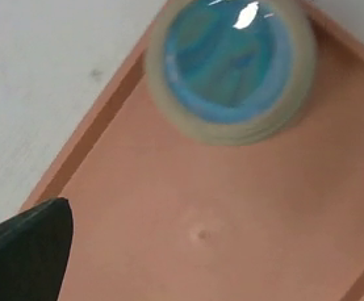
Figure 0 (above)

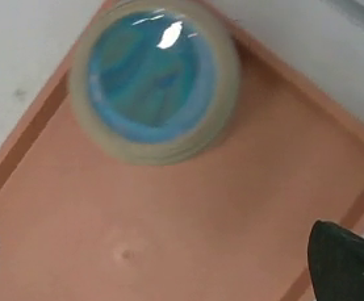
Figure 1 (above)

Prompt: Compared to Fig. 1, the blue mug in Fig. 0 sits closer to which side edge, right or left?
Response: right

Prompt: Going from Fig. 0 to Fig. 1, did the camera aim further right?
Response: yes

